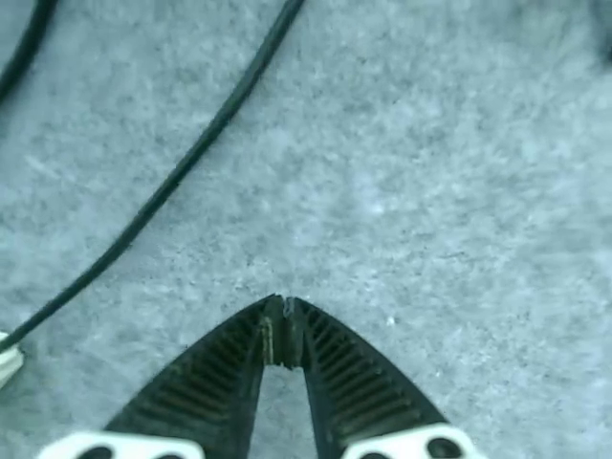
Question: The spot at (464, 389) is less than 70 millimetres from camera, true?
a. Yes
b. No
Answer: b

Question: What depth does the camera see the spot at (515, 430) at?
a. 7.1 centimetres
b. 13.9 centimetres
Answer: b

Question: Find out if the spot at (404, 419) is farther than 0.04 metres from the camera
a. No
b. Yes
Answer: b

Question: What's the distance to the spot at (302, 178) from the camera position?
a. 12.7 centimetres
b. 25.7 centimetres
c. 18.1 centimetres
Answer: a

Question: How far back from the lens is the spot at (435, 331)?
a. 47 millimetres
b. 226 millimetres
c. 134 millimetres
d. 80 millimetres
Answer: c

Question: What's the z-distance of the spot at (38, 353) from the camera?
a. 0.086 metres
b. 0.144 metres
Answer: b

